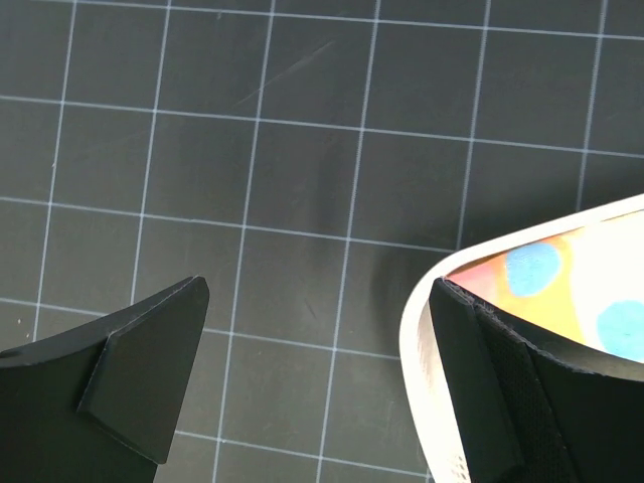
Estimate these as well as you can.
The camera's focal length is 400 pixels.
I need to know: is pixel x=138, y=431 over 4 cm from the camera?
yes
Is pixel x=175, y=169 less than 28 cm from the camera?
no
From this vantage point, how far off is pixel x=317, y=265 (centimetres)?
Roughly 38.6 cm.
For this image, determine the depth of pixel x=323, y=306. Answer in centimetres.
Maybe 38.6 cm.
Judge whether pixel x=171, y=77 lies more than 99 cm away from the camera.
no
